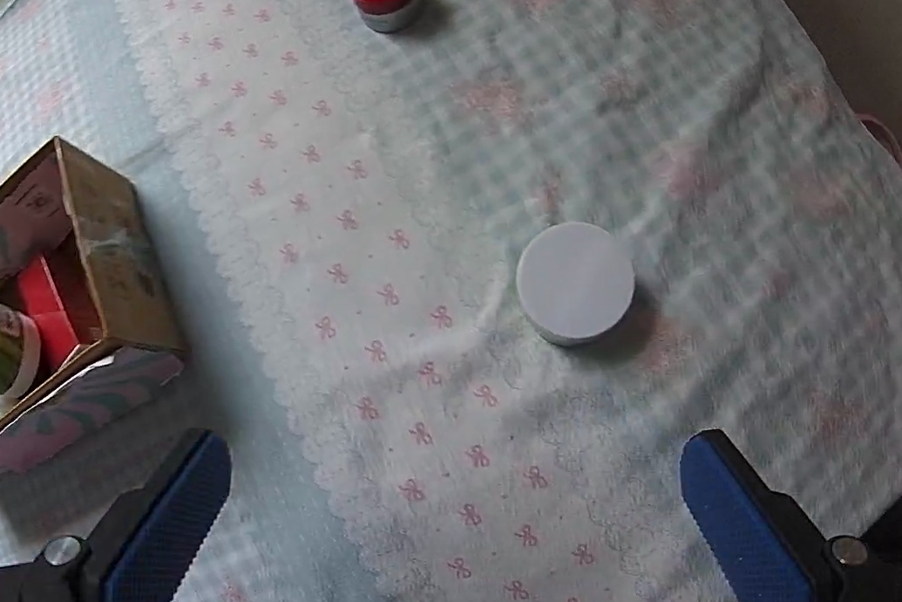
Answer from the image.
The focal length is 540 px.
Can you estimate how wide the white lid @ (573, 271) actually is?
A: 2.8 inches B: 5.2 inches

A

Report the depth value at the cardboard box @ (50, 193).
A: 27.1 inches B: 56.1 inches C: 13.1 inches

C

